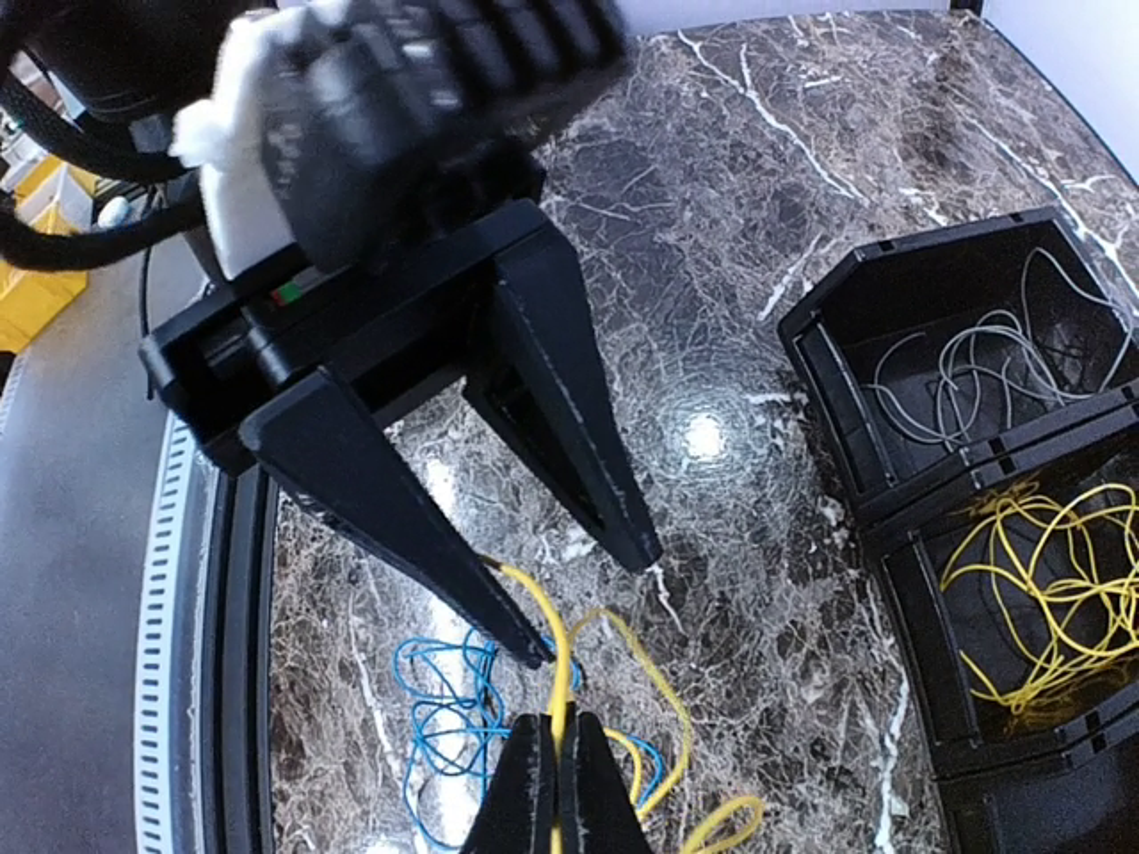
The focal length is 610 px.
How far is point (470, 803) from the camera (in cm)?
26.7
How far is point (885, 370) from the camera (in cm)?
31.1
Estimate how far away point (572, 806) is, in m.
0.068
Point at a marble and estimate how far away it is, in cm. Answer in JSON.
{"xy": [757, 150], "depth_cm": 41.0}
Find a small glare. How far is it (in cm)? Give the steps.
Location: (705, 435)
Opposite edges: (699, 414), (708, 458)
Span in the image = sqrt((708 - 699)^2 + (458 - 414)^2) = 45 px
True span ≈ 2.5 cm
Distance = focal length * true span / span in the image = 610 * 2.5 / 45 = 33.9 cm
